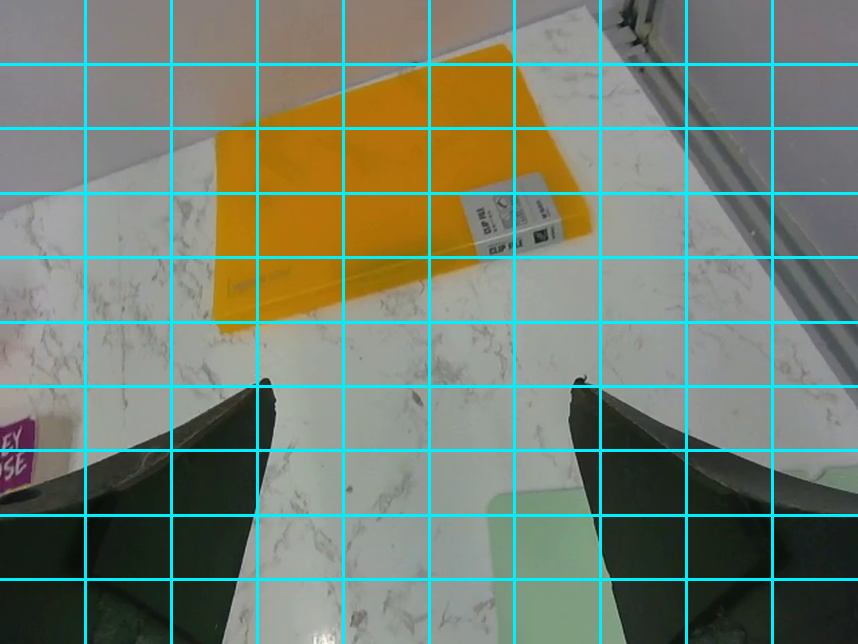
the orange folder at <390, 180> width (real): 31.4 centimetres
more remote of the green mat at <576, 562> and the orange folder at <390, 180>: the orange folder
